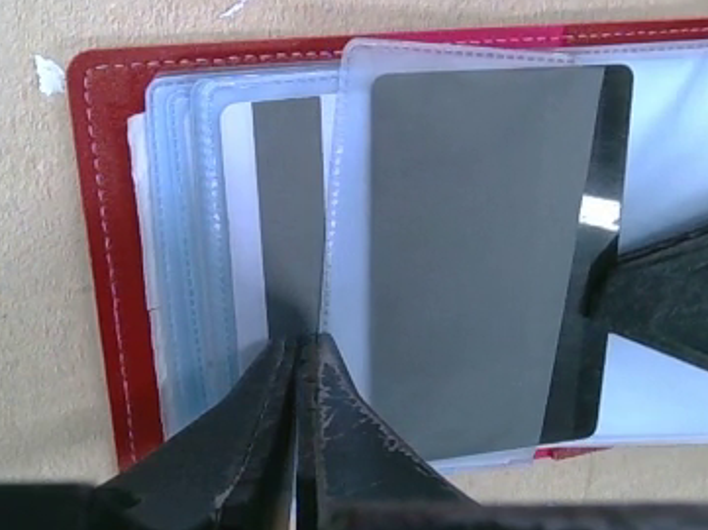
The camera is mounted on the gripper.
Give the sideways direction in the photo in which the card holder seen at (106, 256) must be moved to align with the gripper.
right
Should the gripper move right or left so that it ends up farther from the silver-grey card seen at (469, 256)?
left
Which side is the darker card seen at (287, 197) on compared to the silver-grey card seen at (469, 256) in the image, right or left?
left
